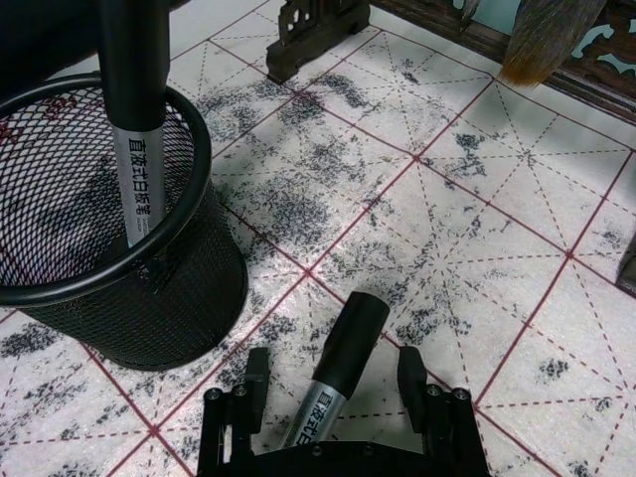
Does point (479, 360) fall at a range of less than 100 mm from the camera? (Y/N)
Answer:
N
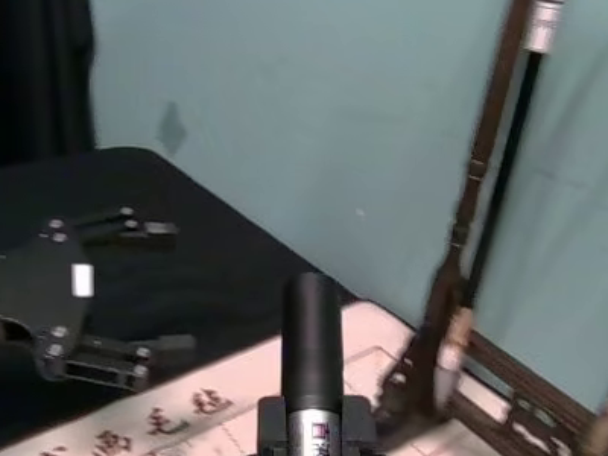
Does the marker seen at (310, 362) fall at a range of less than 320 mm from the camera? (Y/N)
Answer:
Y
